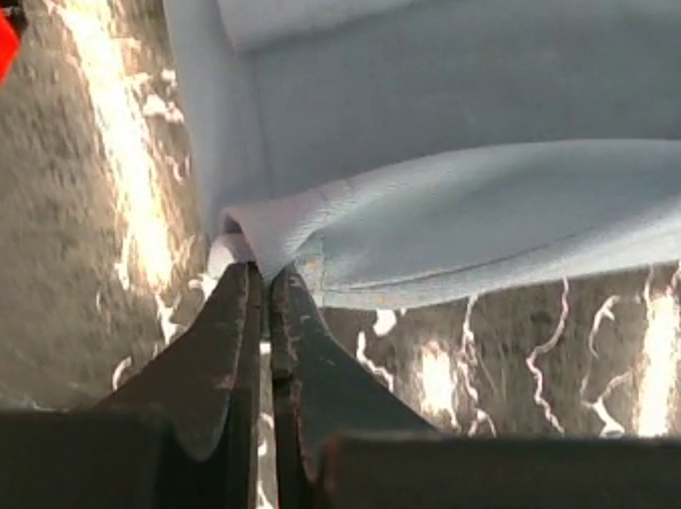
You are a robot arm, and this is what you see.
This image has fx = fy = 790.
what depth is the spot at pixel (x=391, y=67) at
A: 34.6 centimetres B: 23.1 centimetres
B
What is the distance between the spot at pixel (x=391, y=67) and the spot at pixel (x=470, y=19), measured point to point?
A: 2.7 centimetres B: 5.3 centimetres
A
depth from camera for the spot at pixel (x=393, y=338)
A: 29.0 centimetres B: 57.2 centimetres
A
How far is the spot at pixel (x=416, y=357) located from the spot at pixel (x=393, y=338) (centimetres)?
1.3 centimetres
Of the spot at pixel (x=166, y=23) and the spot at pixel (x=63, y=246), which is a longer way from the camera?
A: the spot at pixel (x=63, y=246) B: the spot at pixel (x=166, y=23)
A
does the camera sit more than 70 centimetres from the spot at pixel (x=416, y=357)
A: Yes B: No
B
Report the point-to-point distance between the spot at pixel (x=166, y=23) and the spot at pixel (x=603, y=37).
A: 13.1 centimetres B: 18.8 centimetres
A
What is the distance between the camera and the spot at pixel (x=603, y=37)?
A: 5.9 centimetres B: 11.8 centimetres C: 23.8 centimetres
C
